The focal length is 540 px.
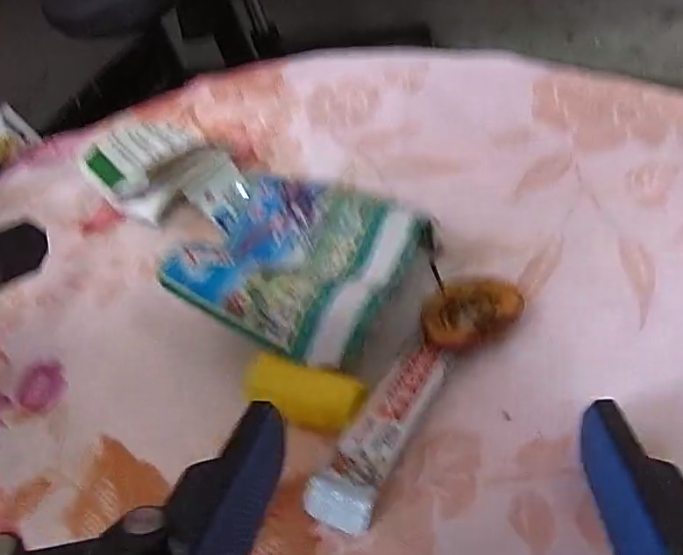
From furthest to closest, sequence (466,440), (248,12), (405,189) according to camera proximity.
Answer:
(248,12)
(405,189)
(466,440)

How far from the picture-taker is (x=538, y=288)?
0.14m

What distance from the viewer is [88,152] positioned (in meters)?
0.23

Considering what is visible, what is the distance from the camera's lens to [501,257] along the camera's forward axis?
0.15m

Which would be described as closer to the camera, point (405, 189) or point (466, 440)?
point (466, 440)

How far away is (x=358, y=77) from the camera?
9.01 inches

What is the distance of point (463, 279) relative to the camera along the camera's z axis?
0.506 feet

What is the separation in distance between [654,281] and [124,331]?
165mm

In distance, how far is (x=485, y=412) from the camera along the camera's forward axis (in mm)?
126

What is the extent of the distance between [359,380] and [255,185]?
0.255 ft

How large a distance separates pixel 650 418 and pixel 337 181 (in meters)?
0.13

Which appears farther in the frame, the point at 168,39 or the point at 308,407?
the point at 168,39

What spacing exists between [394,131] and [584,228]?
0.08 m

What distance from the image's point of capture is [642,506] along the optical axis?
0.07m

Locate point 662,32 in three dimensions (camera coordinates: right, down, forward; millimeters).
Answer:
(561, -450, 772)

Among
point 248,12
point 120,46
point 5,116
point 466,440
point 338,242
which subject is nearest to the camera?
point 466,440

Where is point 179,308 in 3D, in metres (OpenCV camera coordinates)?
(-0.054, 0.010, 0.173)

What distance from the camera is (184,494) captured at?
83 mm

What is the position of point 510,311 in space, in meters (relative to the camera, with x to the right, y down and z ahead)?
(0.045, 0.009, 0.139)

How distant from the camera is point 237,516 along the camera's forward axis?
87mm

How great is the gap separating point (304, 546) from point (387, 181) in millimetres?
124

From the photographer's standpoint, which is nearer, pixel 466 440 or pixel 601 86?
pixel 466 440

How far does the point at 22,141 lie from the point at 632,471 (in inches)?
15.41
